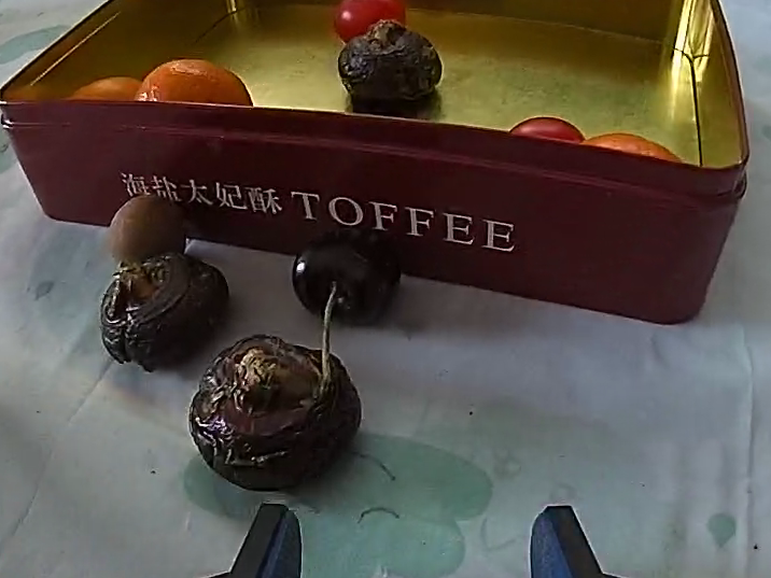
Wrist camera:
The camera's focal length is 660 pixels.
> Which sits in front relative to the camera, the tomato near (361, 9) or the dark fruit near (270, 418)?
dark fruit
> Hey, how wide's the dark fruit near (270, 418)? [cm] Leave out the unit.
3.6
> The tomato near (361, 9) and the dark fruit near (270, 418): distance? [cm] Leave out the unit.
19.8
